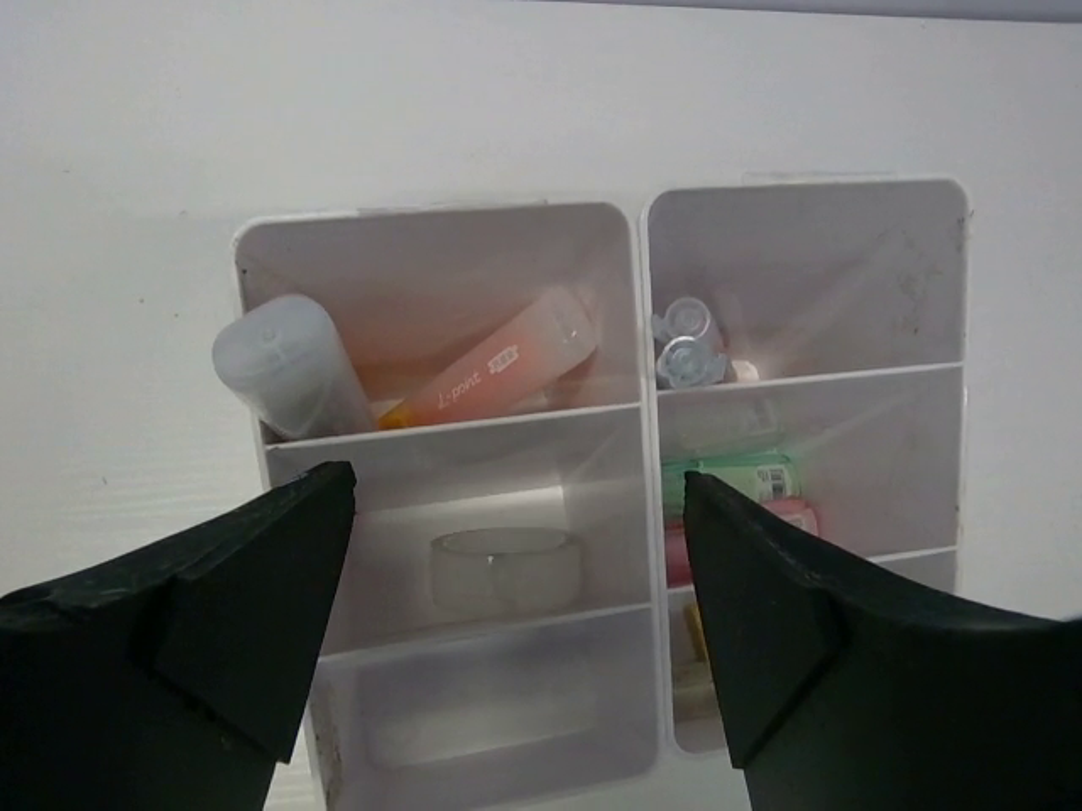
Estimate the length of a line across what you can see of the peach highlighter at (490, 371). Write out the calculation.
True span ~ 2.3 cm
Endpoints: (473, 348), (516, 404)
Span in pixels = sqrt((516 - 473)**2 + (404 - 348)**2) = 71 px
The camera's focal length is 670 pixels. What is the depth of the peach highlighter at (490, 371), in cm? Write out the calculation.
Depth = focal length * true span / span in pixels = 670 * 2.3 / 71 = 21.7 cm
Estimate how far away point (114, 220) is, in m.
0.283
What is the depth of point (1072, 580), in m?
0.295
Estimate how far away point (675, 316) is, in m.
0.166
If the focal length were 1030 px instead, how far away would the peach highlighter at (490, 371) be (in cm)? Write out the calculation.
Depth = focal length * true span / span in pixels = 1030 * 2.3 / 71 = 33.4 cm
